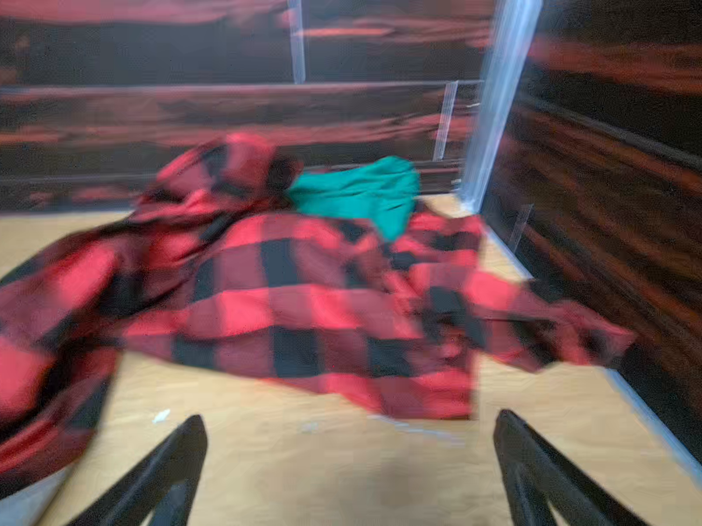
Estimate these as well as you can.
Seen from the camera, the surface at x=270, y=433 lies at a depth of 20.8 cm.
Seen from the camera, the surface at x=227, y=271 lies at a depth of 25.5 cm.
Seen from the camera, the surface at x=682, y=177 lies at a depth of 24.5 cm.
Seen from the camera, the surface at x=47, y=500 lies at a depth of 16.5 cm.
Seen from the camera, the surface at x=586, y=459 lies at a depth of 20.2 cm.
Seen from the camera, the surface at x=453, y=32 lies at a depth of 39.7 cm.
